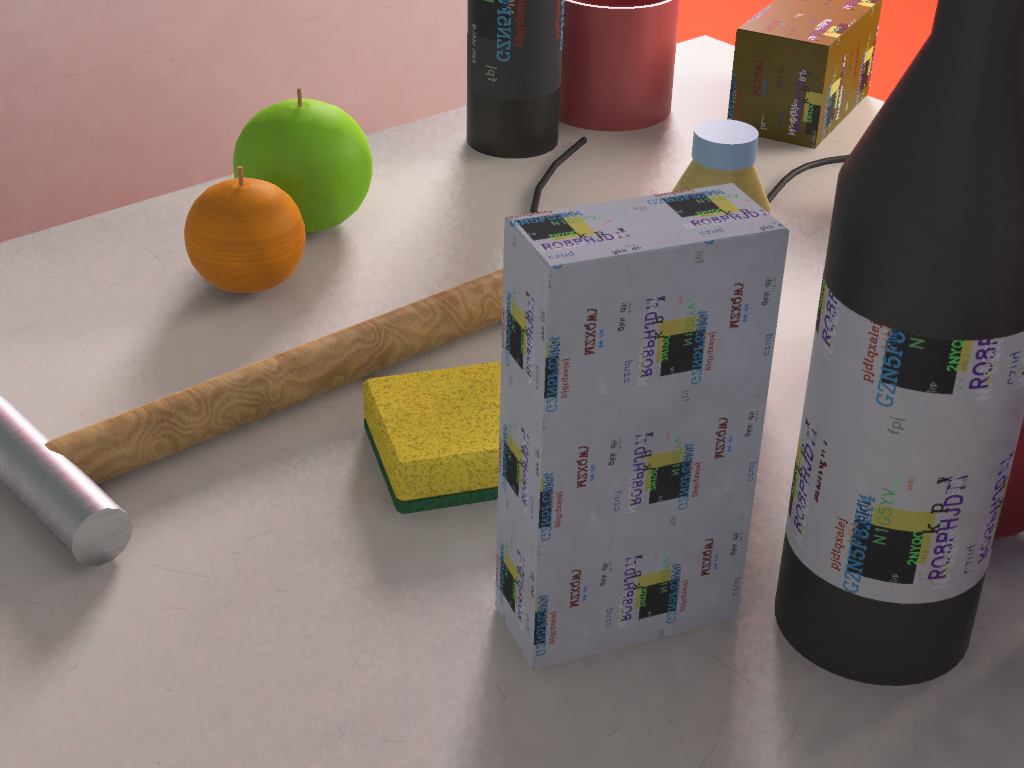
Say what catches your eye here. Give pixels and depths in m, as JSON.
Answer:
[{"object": "hammer", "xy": [213, 412], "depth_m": 0.690}, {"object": "box", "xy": [803, 67], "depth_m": 0.984}]

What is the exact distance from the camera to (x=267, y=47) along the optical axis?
46.52 inches

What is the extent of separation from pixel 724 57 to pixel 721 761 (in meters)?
0.72

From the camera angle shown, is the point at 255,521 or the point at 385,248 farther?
the point at 385,248

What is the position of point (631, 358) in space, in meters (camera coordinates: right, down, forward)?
(0.040, -0.009, 0.520)

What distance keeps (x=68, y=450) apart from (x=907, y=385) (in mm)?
350

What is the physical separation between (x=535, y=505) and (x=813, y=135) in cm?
53.7

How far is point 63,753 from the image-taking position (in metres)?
0.54

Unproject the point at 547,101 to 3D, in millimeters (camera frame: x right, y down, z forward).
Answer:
(22, -178, 972)

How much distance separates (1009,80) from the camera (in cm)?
47.2

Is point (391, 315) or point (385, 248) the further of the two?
point (385, 248)

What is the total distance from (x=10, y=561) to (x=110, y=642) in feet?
0.23

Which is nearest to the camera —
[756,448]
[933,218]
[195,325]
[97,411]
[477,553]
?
[933,218]

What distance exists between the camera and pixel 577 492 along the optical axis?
0.54 meters

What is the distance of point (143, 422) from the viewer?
26.50 inches

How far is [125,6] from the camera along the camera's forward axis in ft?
3.57

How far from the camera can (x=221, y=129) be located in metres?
1.19

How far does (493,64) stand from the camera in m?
0.95
